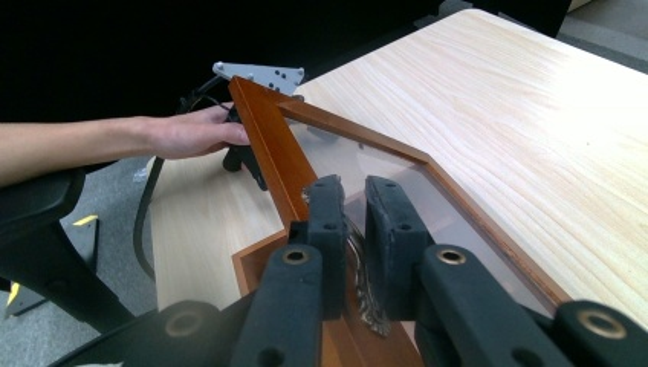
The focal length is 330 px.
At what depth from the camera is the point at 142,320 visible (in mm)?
492

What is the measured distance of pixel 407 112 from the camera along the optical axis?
0.44 m

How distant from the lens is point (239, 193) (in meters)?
0.42

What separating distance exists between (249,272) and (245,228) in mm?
102

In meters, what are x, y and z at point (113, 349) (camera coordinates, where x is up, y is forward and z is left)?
(-0.238, 0.472, 0.300)

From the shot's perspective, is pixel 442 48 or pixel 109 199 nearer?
pixel 442 48

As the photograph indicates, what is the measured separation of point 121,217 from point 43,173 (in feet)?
4.05

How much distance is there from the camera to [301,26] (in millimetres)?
1020

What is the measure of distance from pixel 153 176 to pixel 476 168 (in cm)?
39.5

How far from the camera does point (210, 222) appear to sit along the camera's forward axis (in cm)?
39.9

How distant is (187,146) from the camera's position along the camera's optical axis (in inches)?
13.79

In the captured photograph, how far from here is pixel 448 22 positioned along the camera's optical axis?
560 millimetres

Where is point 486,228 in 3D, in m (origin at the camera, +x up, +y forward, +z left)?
(-0.039, 0.282, -0.139)

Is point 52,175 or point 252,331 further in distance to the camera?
point 52,175

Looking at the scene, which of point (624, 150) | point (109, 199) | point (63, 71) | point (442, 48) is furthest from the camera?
point (109, 199)

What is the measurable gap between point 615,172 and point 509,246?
0.15 m

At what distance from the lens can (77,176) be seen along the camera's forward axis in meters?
0.37

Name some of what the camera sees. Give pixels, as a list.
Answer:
- lid [352, 164]
- small metal clasp [361, 294]
